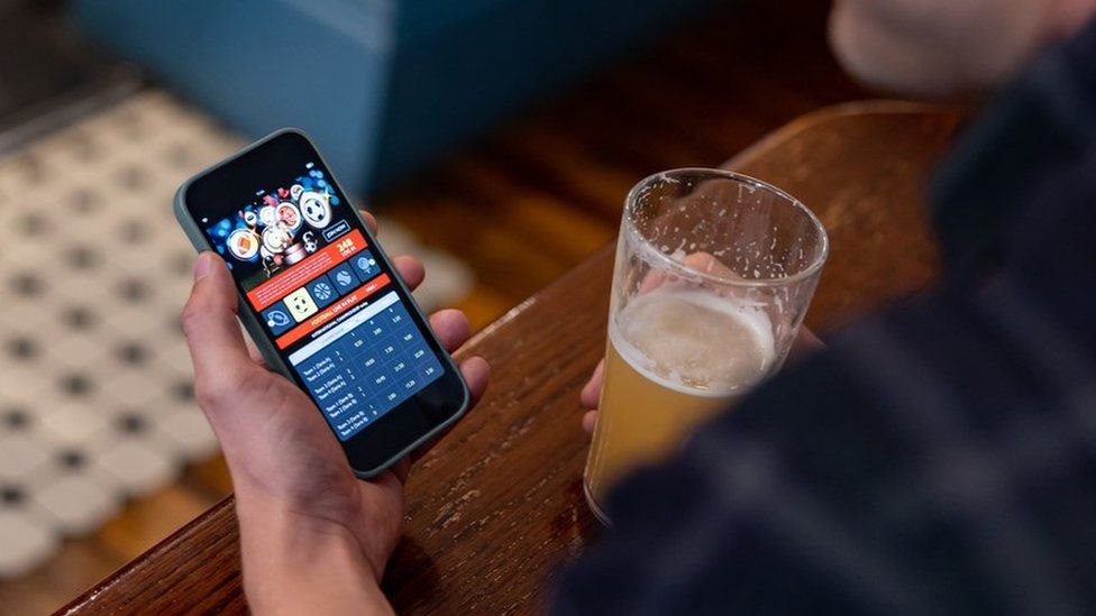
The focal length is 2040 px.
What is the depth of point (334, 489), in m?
0.832
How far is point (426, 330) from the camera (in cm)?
90.2
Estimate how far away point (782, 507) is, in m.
0.542
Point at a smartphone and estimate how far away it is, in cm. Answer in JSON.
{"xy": [323, 297], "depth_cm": 88.1}
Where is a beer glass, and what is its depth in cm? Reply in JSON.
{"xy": [697, 310], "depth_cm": 82.4}
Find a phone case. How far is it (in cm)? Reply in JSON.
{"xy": [257, 327], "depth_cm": 85.9}
